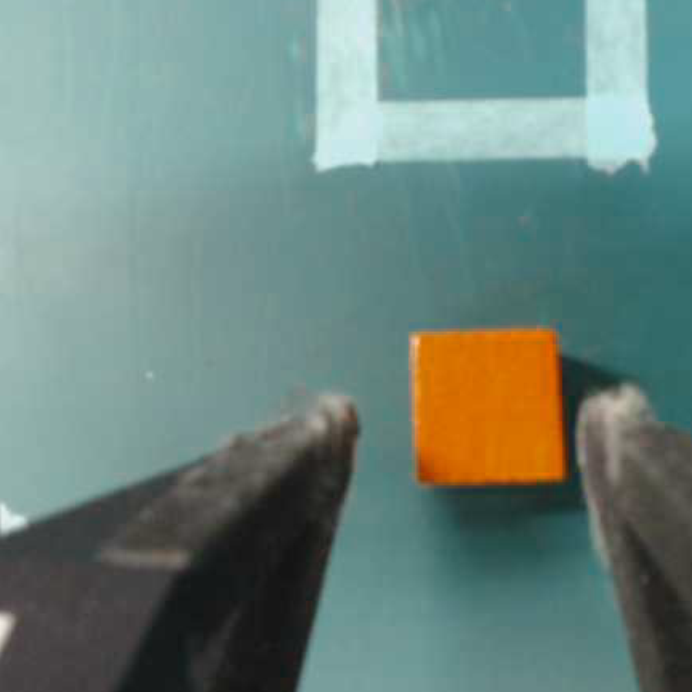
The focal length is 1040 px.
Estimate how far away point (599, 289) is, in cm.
19.7
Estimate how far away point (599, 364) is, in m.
0.20
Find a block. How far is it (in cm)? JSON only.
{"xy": [486, 406], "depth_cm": 17.1}
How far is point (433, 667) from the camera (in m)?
0.19
